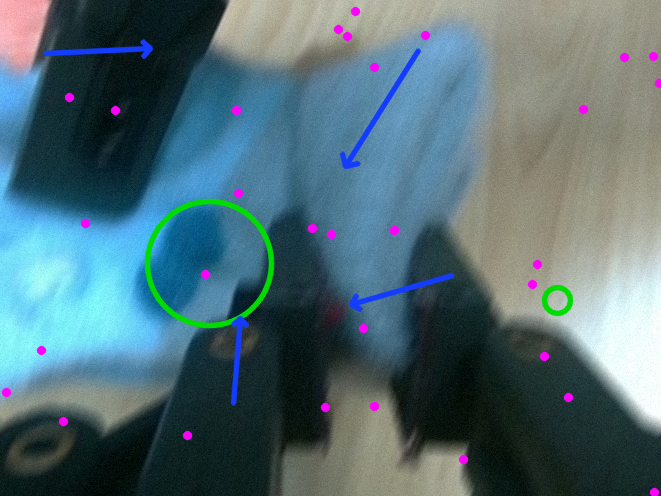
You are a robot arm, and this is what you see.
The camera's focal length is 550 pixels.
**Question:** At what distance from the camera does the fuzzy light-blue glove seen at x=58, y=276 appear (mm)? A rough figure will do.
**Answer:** 95

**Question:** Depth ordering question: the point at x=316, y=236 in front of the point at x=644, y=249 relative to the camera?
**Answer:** yes

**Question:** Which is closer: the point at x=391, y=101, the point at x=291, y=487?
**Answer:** point at x=391, y=101

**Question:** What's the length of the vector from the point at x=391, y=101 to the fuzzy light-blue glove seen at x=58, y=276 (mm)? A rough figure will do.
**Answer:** 66

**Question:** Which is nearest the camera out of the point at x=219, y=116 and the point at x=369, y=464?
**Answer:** point at x=219, y=116

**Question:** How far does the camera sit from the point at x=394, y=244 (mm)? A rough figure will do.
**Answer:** 88

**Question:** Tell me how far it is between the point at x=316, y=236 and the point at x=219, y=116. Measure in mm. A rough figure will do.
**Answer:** 34

